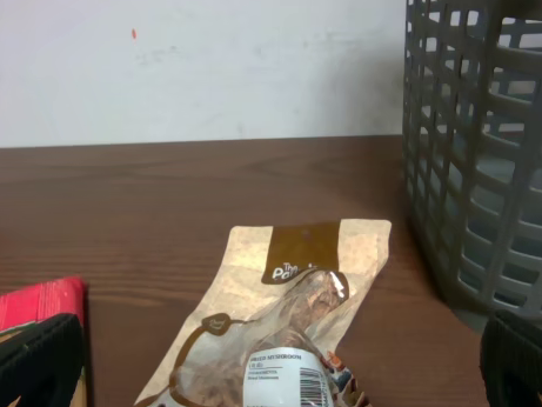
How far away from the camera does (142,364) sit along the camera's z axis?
0.915 feet

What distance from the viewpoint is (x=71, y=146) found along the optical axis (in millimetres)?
632

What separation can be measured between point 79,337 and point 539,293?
0.26 m

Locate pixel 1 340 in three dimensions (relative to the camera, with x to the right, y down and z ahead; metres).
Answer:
(-0.188, 0.096, 0.260)

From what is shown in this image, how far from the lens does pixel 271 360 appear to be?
21.7cm

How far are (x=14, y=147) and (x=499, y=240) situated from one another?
71.9 centimetres

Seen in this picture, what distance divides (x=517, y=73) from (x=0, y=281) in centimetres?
44.0

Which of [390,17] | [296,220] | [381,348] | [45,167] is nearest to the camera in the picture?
[381,348]

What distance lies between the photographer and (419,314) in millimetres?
309

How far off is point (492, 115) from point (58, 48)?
585 millimetres

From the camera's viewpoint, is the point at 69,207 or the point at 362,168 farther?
the point at 362,168

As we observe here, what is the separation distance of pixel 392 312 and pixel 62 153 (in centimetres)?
55.5

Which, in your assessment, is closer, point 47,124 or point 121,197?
point 121,197

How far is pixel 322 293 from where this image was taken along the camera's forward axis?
27.1 cm

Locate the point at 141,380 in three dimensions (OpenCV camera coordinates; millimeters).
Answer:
(-92, 125, 268)

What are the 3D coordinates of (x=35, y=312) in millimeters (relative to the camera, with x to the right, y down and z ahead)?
(-177, 82, 282)

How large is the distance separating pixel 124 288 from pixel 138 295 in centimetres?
1.9

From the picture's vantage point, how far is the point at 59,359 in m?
0.09

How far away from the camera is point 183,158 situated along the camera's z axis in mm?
578

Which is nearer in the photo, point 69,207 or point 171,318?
point 171,318

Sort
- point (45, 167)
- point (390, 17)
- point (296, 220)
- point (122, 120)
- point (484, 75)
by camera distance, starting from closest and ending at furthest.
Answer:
point (484, 75) < point (296, 220) < point (390, 17) < point (45, 167) < point (122, 120)

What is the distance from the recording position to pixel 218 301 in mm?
322

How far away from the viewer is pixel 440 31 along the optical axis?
0.25 metres
